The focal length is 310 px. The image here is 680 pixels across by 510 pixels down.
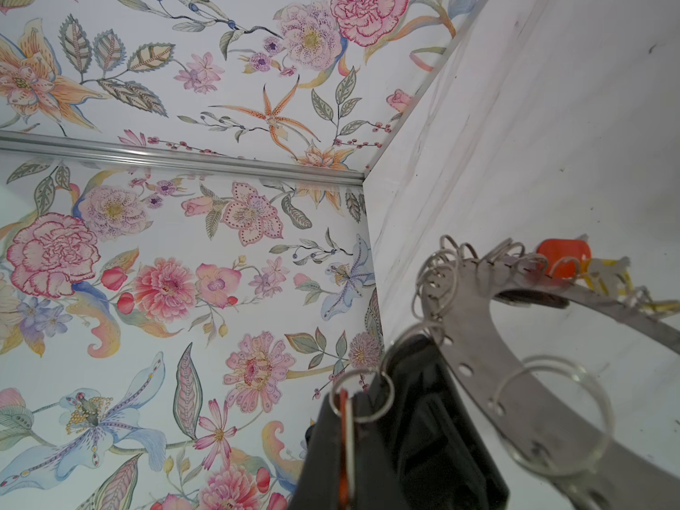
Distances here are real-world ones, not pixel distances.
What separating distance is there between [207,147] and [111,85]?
0.702ft

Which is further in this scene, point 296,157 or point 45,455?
point 296,157

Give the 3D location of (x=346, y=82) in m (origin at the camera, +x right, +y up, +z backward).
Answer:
(0.013, 0.334, -0.608)

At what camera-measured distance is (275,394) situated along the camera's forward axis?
677 millimetres

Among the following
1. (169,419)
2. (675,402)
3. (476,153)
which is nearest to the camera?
(675,402)

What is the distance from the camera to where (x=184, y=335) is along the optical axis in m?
0.656

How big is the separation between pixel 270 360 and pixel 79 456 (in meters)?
0.342

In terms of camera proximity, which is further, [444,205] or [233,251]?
[233,251]

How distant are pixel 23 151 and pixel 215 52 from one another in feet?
1.645

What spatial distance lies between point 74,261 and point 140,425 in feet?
1.095

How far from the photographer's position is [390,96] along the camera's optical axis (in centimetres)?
65.1

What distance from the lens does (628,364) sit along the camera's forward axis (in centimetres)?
27.8

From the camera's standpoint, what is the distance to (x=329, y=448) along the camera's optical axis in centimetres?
7.3

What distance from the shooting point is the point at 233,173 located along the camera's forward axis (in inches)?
31.65

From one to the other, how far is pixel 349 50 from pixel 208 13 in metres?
0.242

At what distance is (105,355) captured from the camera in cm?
60.3

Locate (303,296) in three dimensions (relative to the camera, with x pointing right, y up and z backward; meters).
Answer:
(-0.091, -0.093, -0.764)

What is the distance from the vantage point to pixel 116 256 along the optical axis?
2.168 feet

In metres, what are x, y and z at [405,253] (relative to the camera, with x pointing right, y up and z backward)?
(0.136, 0.005, -0.637)

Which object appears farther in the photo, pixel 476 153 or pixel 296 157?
pixel 296 157

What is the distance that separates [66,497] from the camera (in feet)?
1.741

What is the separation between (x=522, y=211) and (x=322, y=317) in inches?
20.09

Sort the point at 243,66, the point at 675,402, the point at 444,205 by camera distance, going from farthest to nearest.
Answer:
the point at 243,66
the point at 444,205
the point at 675,402
